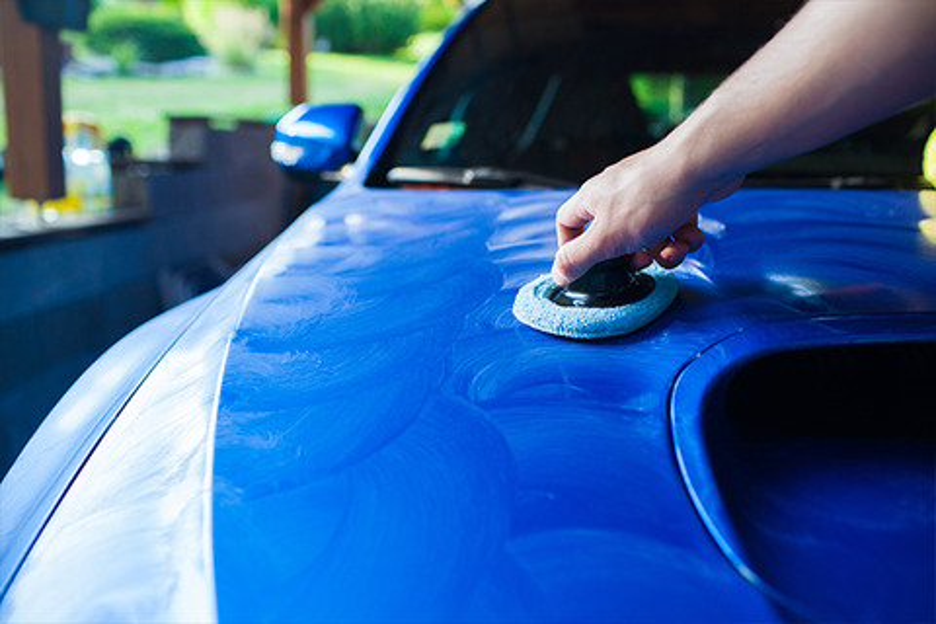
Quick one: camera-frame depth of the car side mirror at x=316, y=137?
232 cm

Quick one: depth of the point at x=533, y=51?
259 cm

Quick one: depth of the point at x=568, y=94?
272 cm

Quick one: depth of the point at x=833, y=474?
122 cm

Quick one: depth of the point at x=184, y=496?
122 cm

